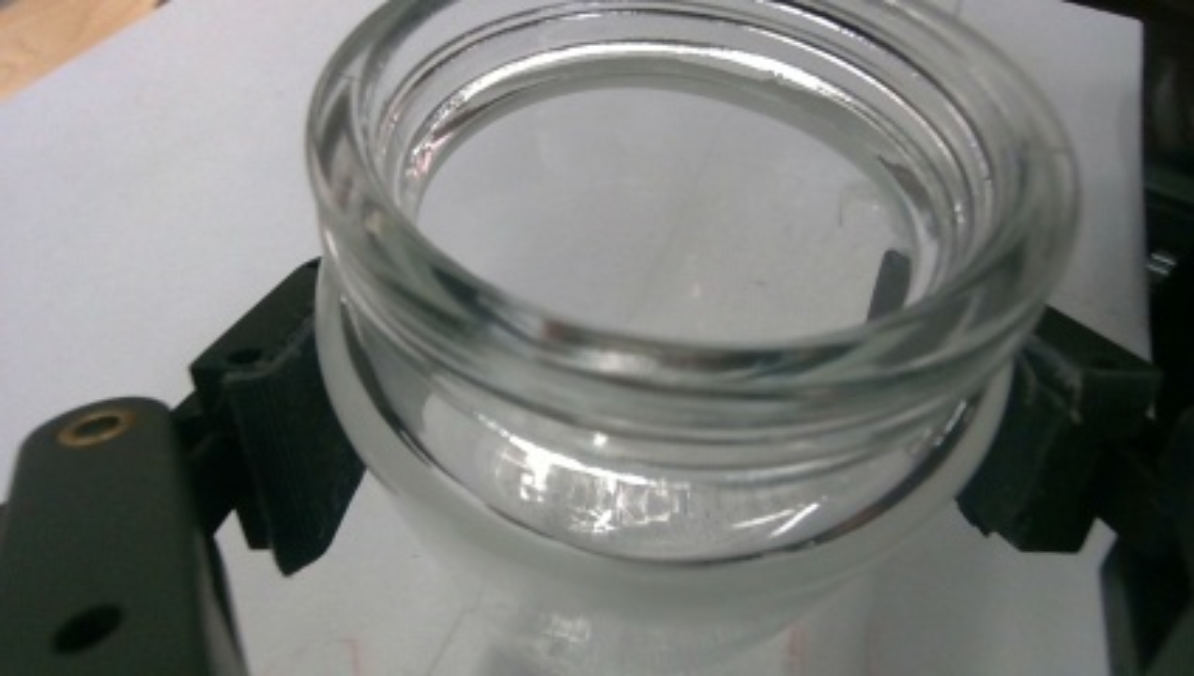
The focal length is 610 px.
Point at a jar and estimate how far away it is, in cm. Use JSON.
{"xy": [699, 215], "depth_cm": 25.9}
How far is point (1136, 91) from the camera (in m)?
0.350
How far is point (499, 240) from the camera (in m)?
0.247
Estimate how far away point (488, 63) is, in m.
0.149
